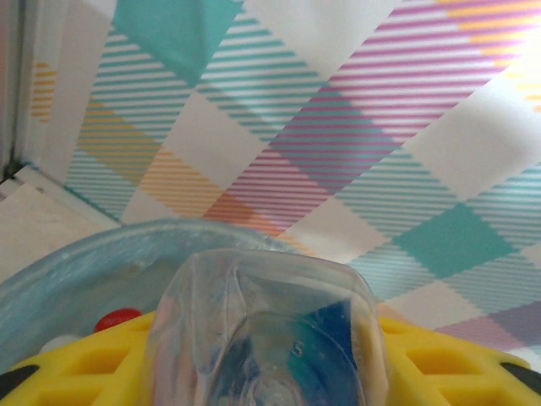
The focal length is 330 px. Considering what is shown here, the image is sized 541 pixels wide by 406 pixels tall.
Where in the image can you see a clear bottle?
(262, 330)

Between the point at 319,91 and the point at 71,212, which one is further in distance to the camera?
the point at 71,212

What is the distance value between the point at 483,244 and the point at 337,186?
0.536ft

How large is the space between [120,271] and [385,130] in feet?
0.770

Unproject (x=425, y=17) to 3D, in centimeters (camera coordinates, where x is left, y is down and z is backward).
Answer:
(-10.9, -12.8, -22.5)

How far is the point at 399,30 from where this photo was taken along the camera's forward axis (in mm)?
234

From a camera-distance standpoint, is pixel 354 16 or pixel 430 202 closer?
pixel 354 16

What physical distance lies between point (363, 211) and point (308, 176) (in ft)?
0.233

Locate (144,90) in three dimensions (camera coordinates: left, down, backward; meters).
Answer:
(0.119, -0.112, -0.326)

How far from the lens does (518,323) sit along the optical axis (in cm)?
40.9

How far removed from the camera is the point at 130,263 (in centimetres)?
19.3

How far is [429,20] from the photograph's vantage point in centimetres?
22.5

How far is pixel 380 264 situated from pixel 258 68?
0.268 m

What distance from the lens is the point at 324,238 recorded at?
399 mm

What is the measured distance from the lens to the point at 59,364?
0.209 feet

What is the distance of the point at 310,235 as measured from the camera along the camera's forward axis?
0.402m

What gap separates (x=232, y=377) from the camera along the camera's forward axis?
6.2 centimetres
